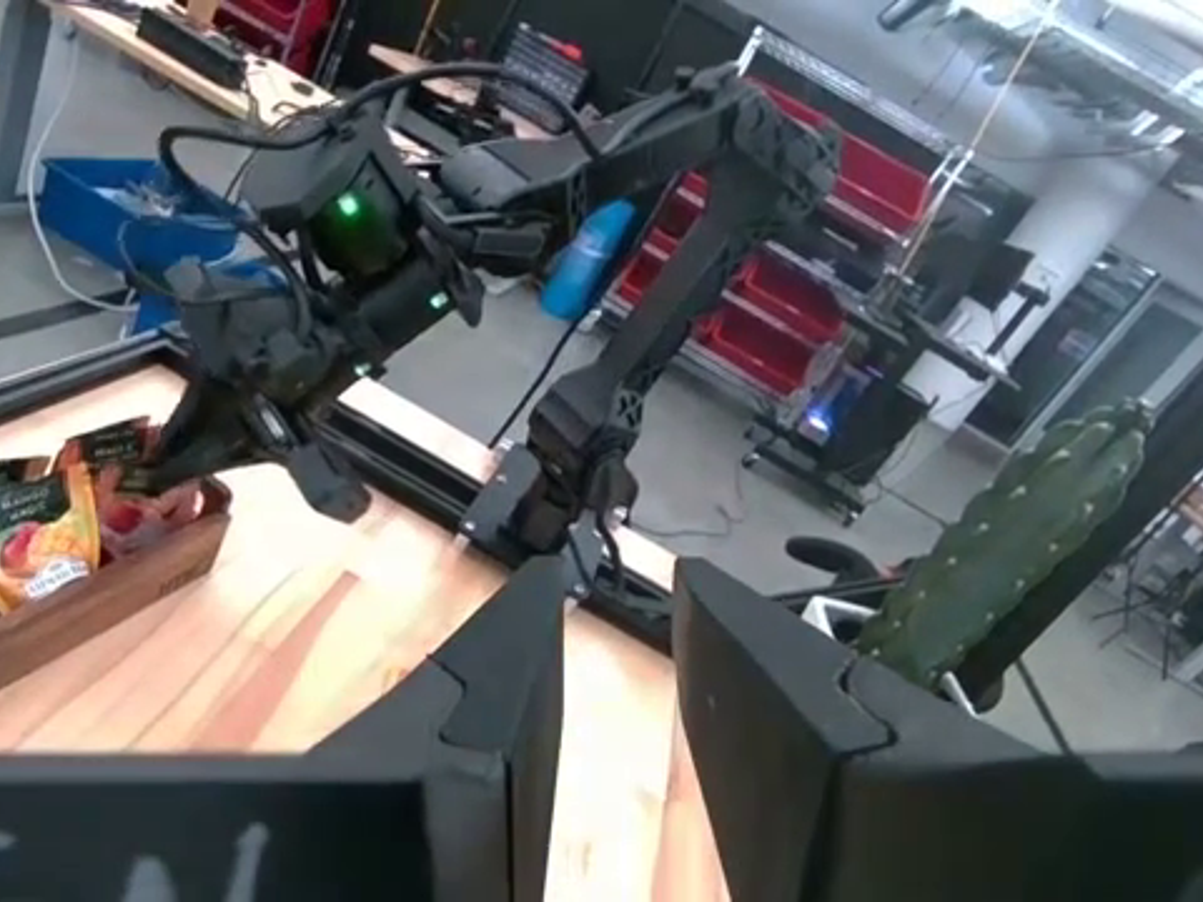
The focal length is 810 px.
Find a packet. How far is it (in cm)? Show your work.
Position in the image: (26, 522)
Edges: (18, 484), (43, 596)
Span in pixels = sqrt((43 - 18)^2 + (596 - 484)^2) = 115 px
Real span: about 5.9 cm
Distance = focal length * real span / span in pixels = 810 * 5.9 / 115 = 41.6 cm
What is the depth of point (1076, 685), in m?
3.599
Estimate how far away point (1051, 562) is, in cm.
50.8
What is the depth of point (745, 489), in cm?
372.6
